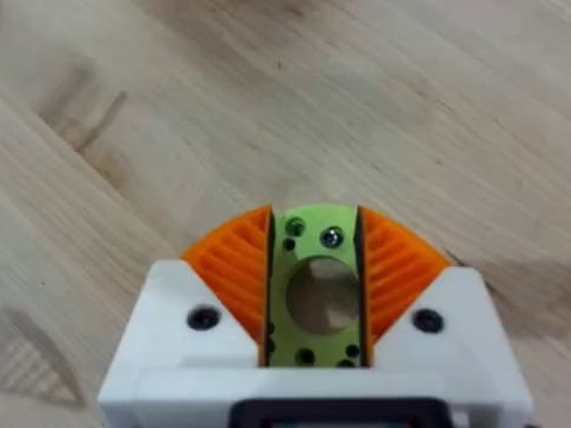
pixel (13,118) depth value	28.1 centimetres
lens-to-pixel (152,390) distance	10.9 centimetres
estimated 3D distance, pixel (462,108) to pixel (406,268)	11.5 centimetres
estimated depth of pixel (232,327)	13.1 centimetres
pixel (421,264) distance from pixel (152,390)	10.3 centimetres
